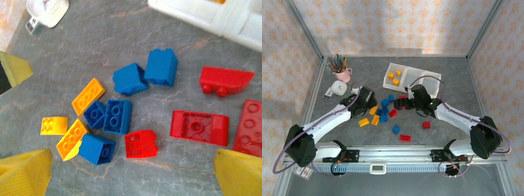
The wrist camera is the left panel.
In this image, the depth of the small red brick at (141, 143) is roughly 18.5 centimetres.
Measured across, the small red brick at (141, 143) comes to 3.1 centimetres.
